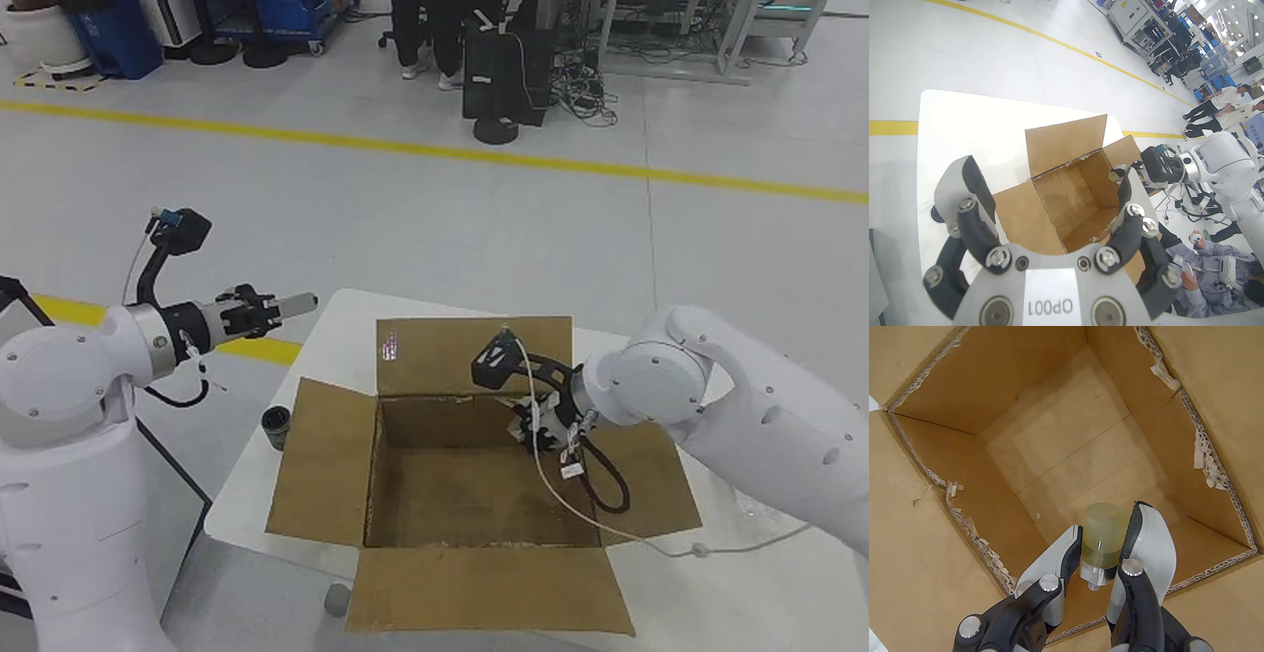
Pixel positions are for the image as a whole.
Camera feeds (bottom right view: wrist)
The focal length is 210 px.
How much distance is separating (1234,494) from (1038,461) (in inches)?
10.16

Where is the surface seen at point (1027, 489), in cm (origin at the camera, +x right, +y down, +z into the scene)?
(-6.4, 0.6, 34.9)

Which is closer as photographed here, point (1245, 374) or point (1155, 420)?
point (1245, 374)

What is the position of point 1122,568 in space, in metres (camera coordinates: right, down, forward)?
(0.021, 0.031, 0.077)

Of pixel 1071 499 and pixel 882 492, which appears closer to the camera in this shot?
pixel 882 492

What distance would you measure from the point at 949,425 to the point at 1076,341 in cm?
20.0

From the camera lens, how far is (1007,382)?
28.1 centimetres

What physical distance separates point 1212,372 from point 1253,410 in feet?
0.117

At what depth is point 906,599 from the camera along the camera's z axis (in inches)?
7.29

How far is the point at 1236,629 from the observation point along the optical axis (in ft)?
0.488

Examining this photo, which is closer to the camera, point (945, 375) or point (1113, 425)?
point (945, 375)

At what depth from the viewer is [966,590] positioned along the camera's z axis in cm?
19.7

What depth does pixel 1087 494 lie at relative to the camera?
0.337 meters

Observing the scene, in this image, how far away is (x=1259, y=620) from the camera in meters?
0.145

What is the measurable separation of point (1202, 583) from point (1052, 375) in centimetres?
32.0

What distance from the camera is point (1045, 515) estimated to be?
1.141 ft

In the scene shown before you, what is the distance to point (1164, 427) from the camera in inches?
8.92
